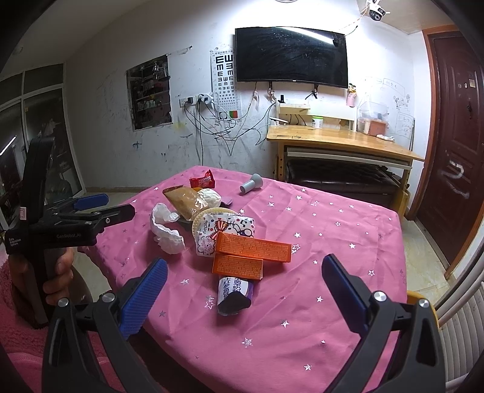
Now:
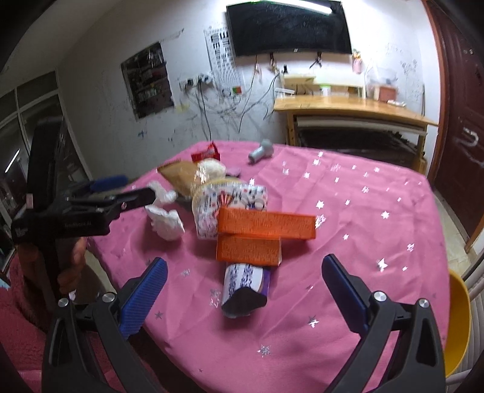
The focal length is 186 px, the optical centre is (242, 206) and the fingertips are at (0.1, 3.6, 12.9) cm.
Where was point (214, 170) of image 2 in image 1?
[212, 198]
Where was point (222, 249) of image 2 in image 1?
[217, 265]
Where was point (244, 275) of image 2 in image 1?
[234, 284]
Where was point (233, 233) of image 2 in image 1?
[227, 253]
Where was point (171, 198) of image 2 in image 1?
[174, 218]
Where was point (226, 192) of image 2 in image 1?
[222, 219]
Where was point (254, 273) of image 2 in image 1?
[242, 283]
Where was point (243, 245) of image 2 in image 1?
[234, 263]
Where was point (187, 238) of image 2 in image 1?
[186, 254]
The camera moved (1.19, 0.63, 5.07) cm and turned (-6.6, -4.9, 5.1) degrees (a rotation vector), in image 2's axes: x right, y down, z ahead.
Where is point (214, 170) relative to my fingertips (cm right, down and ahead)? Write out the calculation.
Same point in image 1: (212, 198)
Lens distortion: small
Without the rotation = (212, 198) rotated by (6.6, 4.9, -5.1) degrees = (226, 179)
Parallax in x = 226 - 214 = 12 px
Pixels from centre = 226 - 242 = -16 px
Depth = (focal length * move right - pixels from centre * move ahead) / parallax = (186 * 1.19 - (-16) * 5.07) / 12 = (221.34 - (-81.12)) / 12 = 302.46 / 12 = 25.2 cm
Right of the camera: about -3.9 cm
Down from the camera: about -5.0 cm
Offset = (right, down, depth) - fingertips = (-3.9, -5.0, 25.2) - (0.1, 3.6, 12.9) = (-4.0, -8.6, 12.3) cm
Between the fingers? no
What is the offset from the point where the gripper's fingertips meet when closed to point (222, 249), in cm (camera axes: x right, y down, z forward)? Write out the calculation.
Same point in image 1: (217, 265)
Lens distortion: small
Without the rotation = (217, 265) rotated by (6.6, 4.9, -5.1) degrees = (238, 243)
Parallax in x = 238 - 222 = 16 px
Pixels from centre = 238 - 242 = -4 px
Depth = (focal length * move right - pixels from centre * move ahead) / parallax = (186 * 1.19 - (-4) * 5.07) / 16 = (221.34 - (-20.28)) / 16 = 241.62 / 16 = 15.1 cm
Right of the camera = (x - centre x) * depth / focal length = (222 - 242) * 15.1 / 186 = -1.6 cm
Down from the camera = (y - centre y) * depth / focal length = (249 - 206) * 15.1 / 186 = 3.5 cm
Offset = (right, down, depth) - fingertips = (-1.6, 3.5, 15.1) - (0.1, 3.6, 12.9) = (-1.7, -0.1, 2.2) cm
Between the fingers? no
